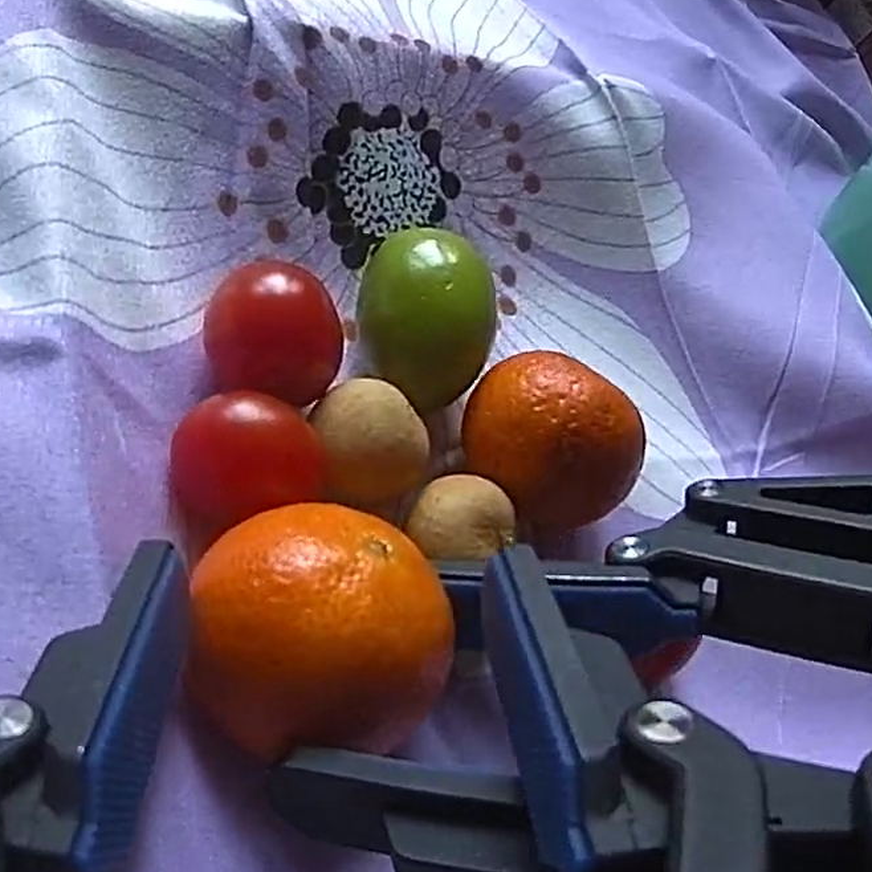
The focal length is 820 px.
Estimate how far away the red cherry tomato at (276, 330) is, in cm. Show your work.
True span ~ 2.9 cm
Opposite edges: (206, 315), (342, 345)
Span in the image = sqrt((342 - 206)**2 + (345 - 315)**2) = 139 px
Distance from the camera = focal length * true span / span in the image = 820 * 2.9 / 139 = 17.1 cm
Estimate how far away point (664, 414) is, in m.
0.23
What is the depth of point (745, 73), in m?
0.38
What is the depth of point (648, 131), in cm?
26.4
